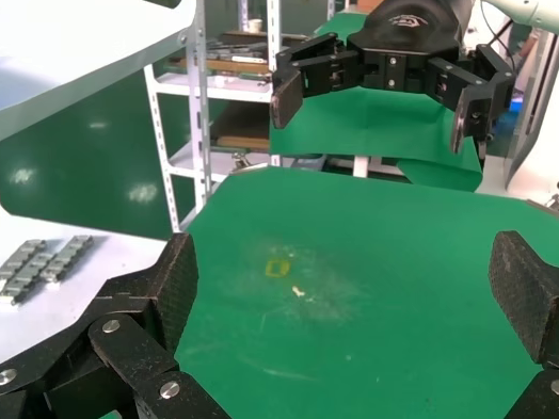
Prompt: What's the depth to the spot at pixel (456, 242) (centimeters)?
Response: 70.1 cm.

Prompt: If you measured from the camera, would the spot at pixel (243, 85) or the spot at pixel (219, 289) be closer?
Response: The spot at pixel (219, 289).

Prompt: I need to know: is the spot at pixel (478, 273) over 33 cm from the camera?
Response: Yes.

